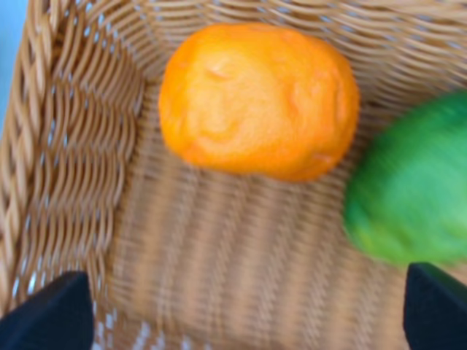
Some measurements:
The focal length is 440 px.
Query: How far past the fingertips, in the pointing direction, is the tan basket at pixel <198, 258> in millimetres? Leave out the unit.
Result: 103
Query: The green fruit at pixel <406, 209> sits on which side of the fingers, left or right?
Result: right
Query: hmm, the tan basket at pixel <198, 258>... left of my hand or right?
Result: left
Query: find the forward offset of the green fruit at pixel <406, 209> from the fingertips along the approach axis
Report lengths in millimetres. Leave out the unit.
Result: 57
